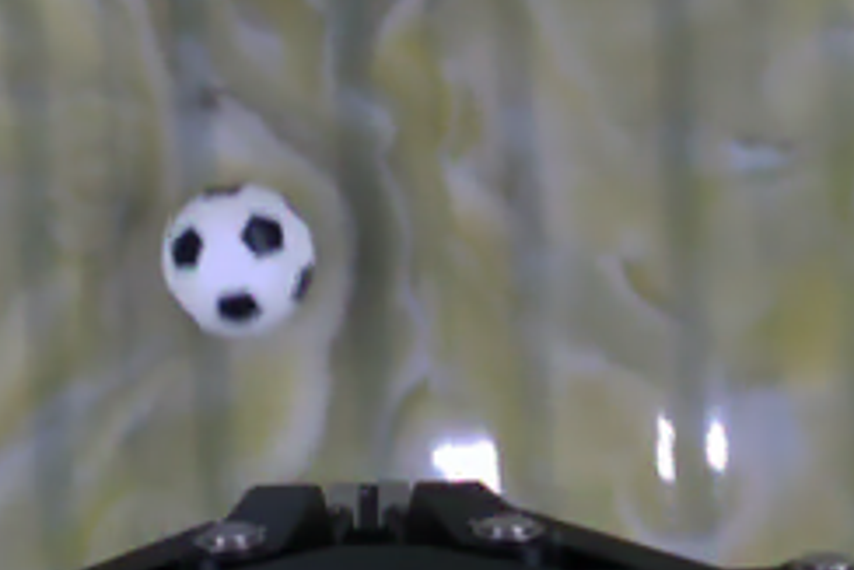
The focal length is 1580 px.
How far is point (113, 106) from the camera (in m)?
0.390
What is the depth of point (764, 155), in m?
0.392
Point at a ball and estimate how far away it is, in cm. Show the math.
Location: (239, 239)
Endpoints: (185, 206), (291, 312)
Apparent size = sqrt((291 - 185)^2 + (312 - 206)^2) = 150 px
Real size: about 3.5 cm
Depth = focal length * real size / apparent size = 1580 * 3.5 / 150 = 36.9 cm
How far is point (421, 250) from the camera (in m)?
0.393
